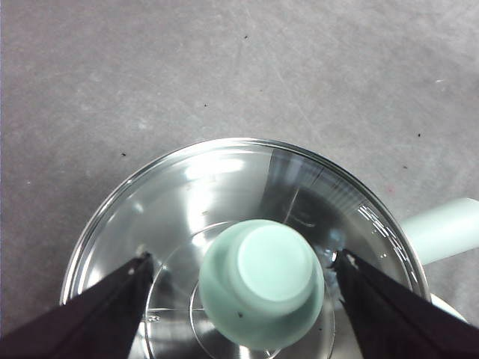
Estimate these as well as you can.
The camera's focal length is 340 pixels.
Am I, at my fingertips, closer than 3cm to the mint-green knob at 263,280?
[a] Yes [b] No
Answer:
[a] Yes
